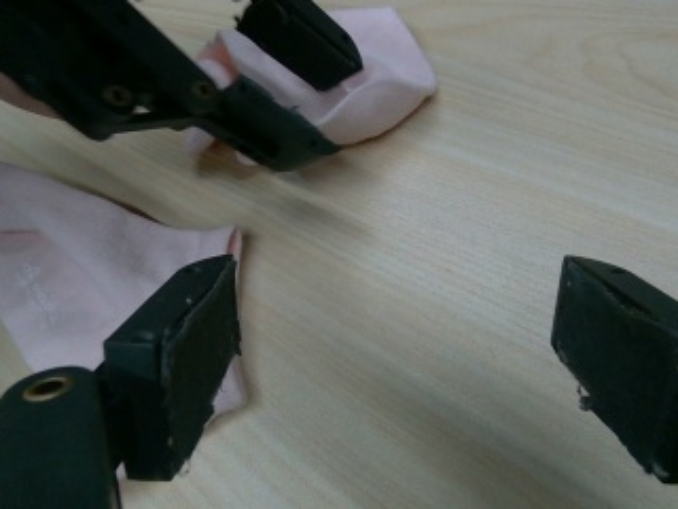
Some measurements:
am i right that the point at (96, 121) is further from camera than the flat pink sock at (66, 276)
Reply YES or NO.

NO

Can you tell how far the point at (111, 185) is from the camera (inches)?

approx. 8.7 inches

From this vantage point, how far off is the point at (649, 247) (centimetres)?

approx. 13.2 centimetres

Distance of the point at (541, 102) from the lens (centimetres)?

approx. 16.7 centimetres

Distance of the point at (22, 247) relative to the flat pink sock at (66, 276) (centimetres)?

approx. 3.4 centimetres

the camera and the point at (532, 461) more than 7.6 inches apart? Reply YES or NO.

NO

